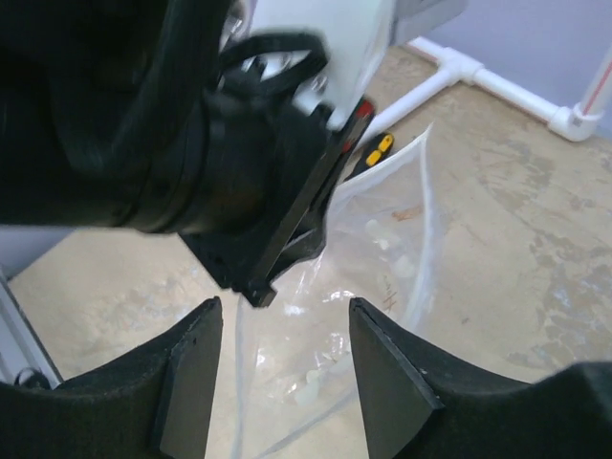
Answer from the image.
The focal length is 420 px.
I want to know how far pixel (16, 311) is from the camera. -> 53.1 cm
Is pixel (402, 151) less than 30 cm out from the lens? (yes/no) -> no
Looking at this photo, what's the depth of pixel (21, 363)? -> 49.0 cm
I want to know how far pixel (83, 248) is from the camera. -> 57.3 cm
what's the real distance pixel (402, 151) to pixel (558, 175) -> 19.9 cm
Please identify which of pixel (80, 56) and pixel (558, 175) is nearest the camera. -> pixel (80, 56)
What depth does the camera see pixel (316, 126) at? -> 14.8 cm
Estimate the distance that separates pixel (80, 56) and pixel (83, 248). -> 56.7 cm
